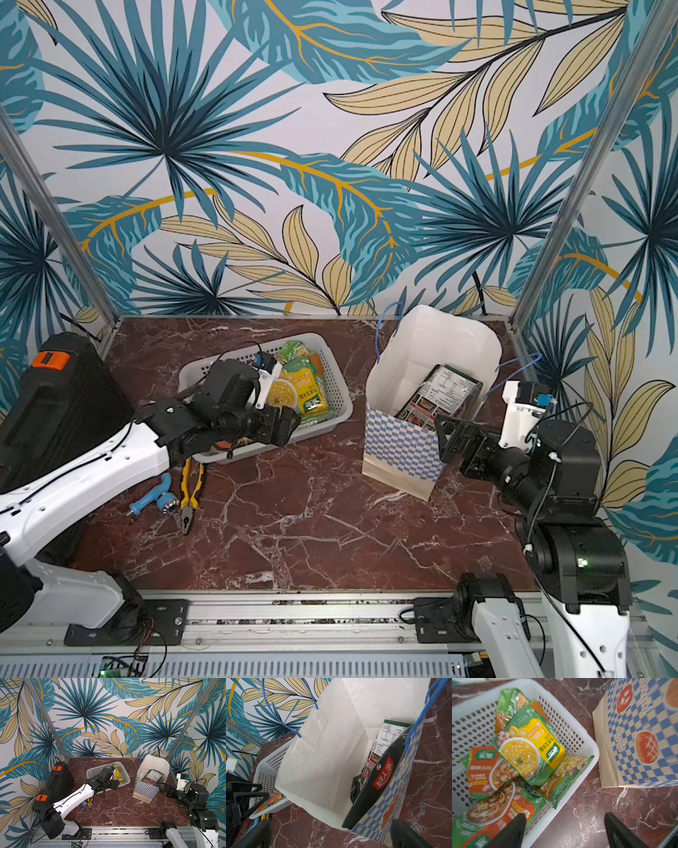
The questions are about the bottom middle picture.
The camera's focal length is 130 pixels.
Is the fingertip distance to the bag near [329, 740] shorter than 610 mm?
yes
